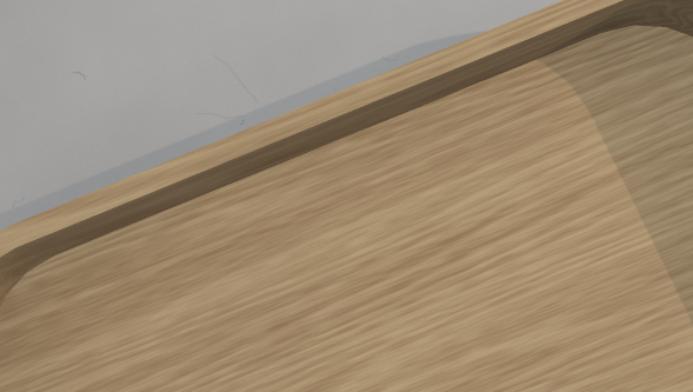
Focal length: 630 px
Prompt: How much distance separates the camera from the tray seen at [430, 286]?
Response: 178 millimetres

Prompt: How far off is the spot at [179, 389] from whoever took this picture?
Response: 174 millimetres

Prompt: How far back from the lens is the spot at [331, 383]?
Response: 173 millimetres

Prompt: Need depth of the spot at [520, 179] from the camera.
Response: 182 millimetres

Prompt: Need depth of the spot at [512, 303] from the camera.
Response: 176 millimetres

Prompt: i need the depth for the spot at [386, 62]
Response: 193 millimetres

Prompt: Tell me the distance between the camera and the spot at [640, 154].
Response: 183 millimetres

